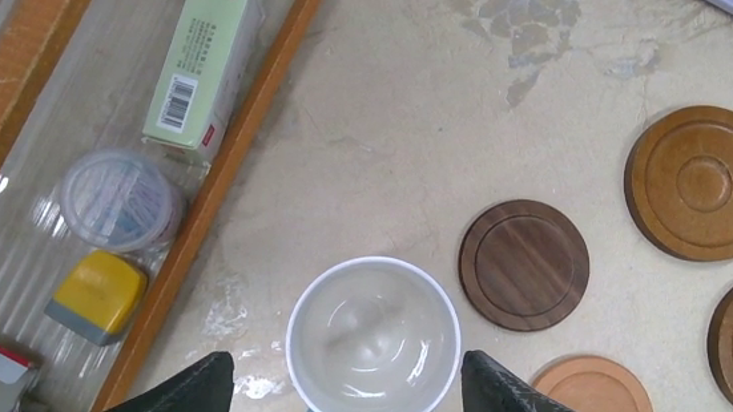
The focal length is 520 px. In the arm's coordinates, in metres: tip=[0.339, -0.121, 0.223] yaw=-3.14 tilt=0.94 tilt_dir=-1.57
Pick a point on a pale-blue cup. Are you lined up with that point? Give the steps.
Pale-blue cup: at (371, 343)
Going straight down, the gripper lands at: (356, 346)
Gap right in the picture ≈ 0.010 m
Gap up in the picture ≈ 0.002 m
Picture right, in the arm's axes = (cos(yaw), sin(yaw)) = (cos(-3.14), sin(-3.14)) = (-1.000, -0.002)
Picture up, in the arm's axes = (-sin(yaw), cos(yaw)) = (0.002, -1.000)
Move = gap right × picture right + gap up × picture up = 0.010 × (-1.000, -0.002) + 0.002 × (0.002, -1.000) = (-0.010, -0.002) m
New position = tip + move = (0.339, -0.121) + (-0.010, -0.002) = (0.329, -0.123) m
Distance to move = √((-0.010)² + (-0.002)²) = 0.010 m
Lined up (within 0.02 m)? 0.010 < 0.02, so yes
